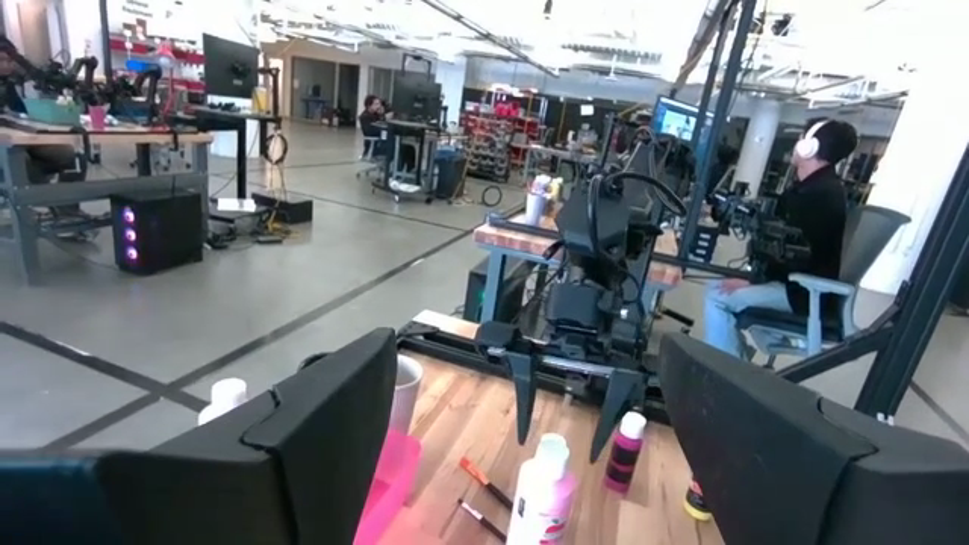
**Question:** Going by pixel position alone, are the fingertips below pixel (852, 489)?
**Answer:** no

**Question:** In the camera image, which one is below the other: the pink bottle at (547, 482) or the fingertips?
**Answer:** the pink bottle at (547, 482)

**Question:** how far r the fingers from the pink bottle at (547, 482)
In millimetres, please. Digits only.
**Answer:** 349

